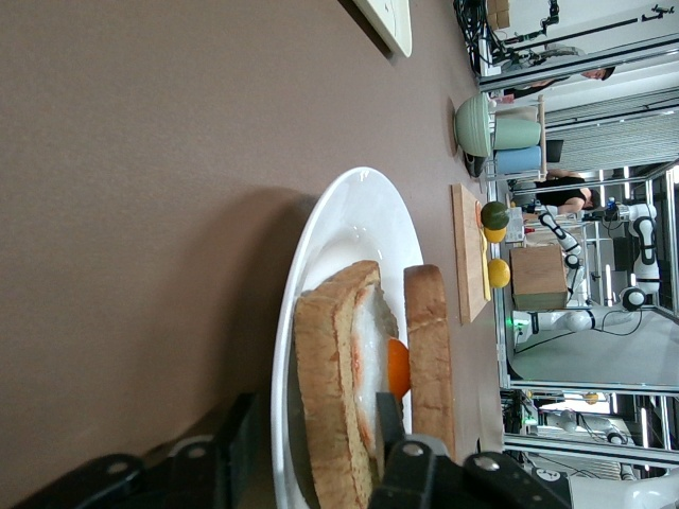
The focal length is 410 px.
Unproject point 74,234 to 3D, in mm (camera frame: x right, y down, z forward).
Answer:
(-70, -6, 107)

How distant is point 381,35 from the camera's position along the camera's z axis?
14.11 inches

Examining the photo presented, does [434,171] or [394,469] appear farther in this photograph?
[434,171]

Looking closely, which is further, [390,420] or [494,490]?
[390,420]

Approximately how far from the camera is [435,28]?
661mm

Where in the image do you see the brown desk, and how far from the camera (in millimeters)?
[138, 212], 125 millimeters

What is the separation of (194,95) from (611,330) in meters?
2.784

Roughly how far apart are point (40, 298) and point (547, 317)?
276.2cm

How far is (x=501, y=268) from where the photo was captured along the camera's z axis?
1.064 metres

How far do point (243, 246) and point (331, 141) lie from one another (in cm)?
11.9

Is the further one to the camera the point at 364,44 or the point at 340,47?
the point at 364,44

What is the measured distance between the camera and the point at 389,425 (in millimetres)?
132

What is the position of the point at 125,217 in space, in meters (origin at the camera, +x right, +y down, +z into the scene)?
(-0.064, -0.012, 0.121)

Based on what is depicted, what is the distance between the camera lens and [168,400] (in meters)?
0.130

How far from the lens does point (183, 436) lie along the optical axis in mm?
136

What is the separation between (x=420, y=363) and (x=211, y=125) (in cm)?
13.6

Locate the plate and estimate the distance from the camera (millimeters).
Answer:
(354, 216), 238 millimeters

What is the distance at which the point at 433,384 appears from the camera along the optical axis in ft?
0.612

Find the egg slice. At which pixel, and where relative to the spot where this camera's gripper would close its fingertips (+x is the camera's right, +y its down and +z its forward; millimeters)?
[371,355], offset (24, -16, 34)

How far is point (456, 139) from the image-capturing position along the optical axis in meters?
0.794

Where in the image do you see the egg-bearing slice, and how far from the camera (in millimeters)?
(335, 392), 160 millimeters
